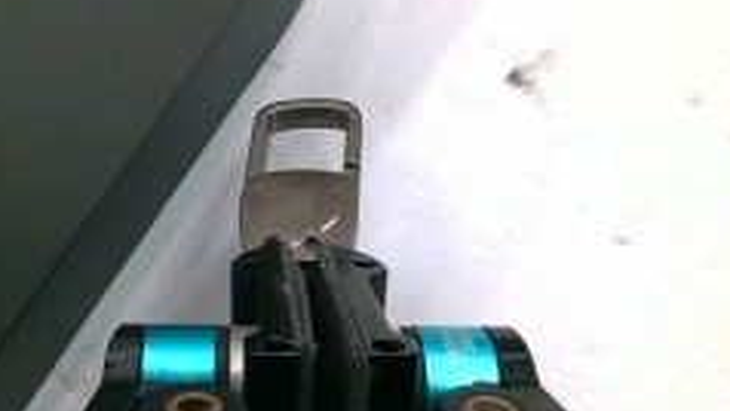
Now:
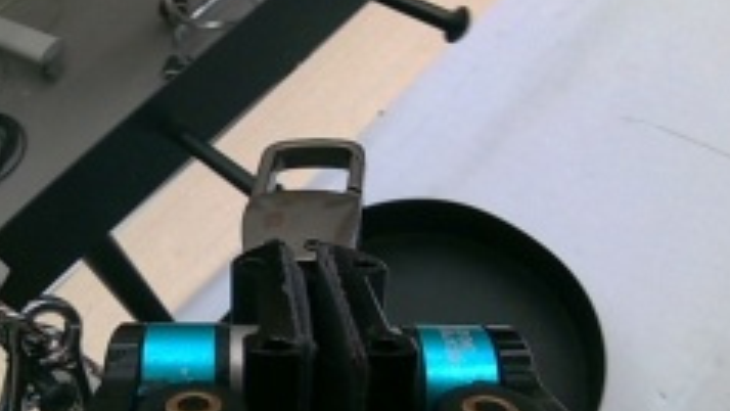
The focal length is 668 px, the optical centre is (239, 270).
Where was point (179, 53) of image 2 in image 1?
out of view
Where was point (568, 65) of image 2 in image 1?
out of view
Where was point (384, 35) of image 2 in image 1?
out of view
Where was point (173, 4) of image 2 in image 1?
out of view
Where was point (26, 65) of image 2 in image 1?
out of view
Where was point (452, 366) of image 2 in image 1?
on the gripper
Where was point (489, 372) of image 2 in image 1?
on the gripper
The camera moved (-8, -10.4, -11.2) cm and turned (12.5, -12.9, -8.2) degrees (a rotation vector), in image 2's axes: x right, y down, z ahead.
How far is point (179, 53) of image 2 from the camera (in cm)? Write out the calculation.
Match in image 1: out of view, so can't triangulate
Depth ≈ 137.7 cm
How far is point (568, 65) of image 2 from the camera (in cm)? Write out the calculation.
Match in image 1: out of view, so can't triangulate
Depth ≈ 37.6 cm
